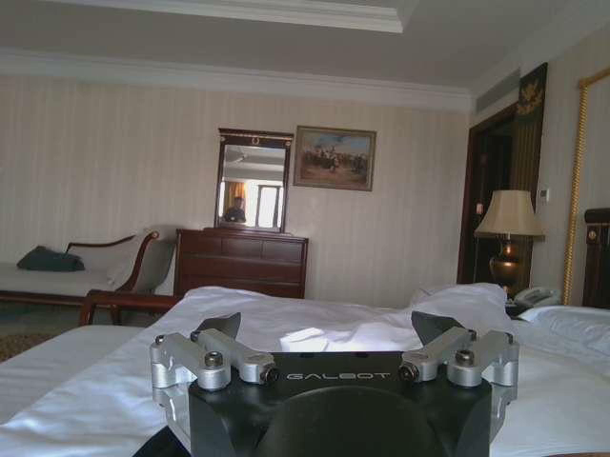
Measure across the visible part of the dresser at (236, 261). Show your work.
Actual span ~ 111.7 cm
Endpoints: (176, 261), (305, 263)
Span in the image = sqrt((305 - 176)**2 + (263 - 261)**2) = 129 px
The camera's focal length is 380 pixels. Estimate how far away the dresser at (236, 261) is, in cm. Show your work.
Distance = focal length * actual span / span in the image = 380 * 111.7 / 129 = 329.0 cm
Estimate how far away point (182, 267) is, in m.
3.245
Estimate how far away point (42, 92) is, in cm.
362.5
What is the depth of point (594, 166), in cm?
209.9
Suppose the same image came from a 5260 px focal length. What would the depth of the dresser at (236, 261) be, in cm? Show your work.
Distance = focal length * actual span / span in the image = 5260 * 111.7 / 129 = 4554.6 cm
